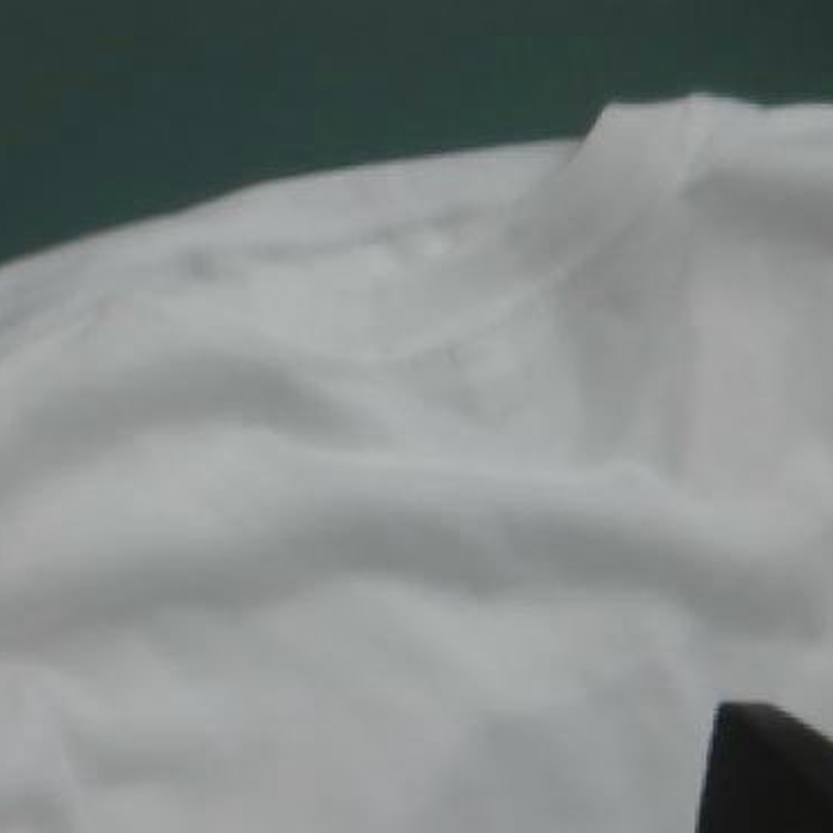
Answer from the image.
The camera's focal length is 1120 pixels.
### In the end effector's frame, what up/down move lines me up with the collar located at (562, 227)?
Up by 29 millimetres.

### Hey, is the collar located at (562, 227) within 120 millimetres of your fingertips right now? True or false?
False.

